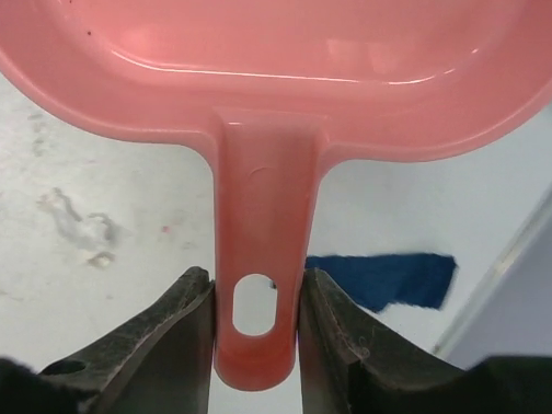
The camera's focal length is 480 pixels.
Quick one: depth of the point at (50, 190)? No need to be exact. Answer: It's 13 inches away.
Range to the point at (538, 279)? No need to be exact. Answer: Its depth is about 17 inches.
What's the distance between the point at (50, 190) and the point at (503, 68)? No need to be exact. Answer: ~12 inches
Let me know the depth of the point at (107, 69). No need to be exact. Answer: It's 5 inches away.
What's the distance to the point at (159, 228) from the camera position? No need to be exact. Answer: Its depth is about 14 inches.
